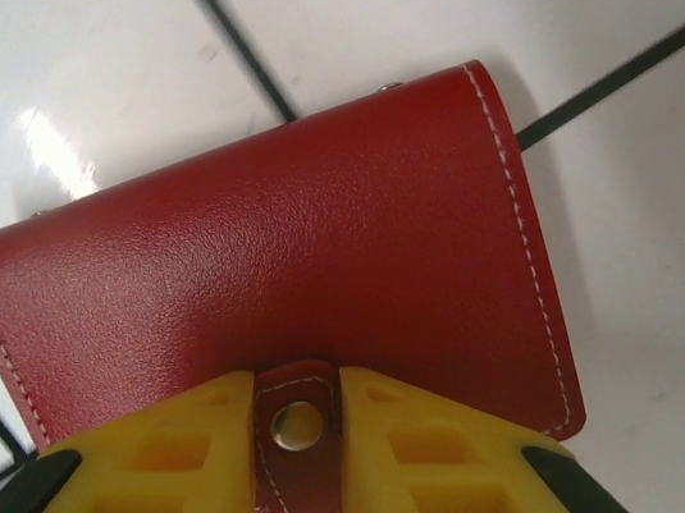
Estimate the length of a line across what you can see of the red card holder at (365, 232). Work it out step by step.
Physical size ≈ 10.5 cm
Edges: (21, 412), (543, 241)
Size in the image = √((543 − 21)² + (412 − 241)²) = 549 px
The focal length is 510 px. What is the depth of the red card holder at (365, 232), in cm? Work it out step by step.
Depth = focal length × physical size ÷ size in the image = 510 × 10.5 ÷ 549 = 9.8 cm
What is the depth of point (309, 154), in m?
0.092
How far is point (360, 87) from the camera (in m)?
0.105
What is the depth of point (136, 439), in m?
0.068
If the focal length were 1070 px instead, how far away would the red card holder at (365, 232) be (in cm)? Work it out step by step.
Depth = focal length × physical size ÷ size in the image = 1070 × 10.5 ÷ 549 = 20.5 cm
